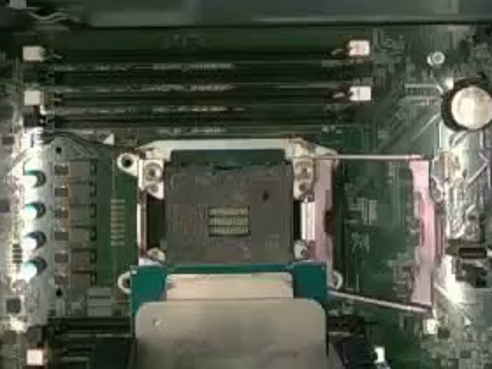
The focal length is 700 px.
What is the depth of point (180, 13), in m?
0.315
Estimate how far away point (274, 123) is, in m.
0.326
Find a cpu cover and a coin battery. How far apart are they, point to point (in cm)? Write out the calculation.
Cpu cover: at (419, 231), depth ≈ 32.2 cm
Coin battery: at (471, 104), depth ≈ 32.1 cm
Difference across the image ≈ 6.3 cm
Depth difference = 32.2 − 32.1 = 0.1 cm
Distance = √(difference across the image² + depth difference²) = √(6.3² + 0.1²) = 6.3 cm
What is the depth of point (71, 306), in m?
0.322
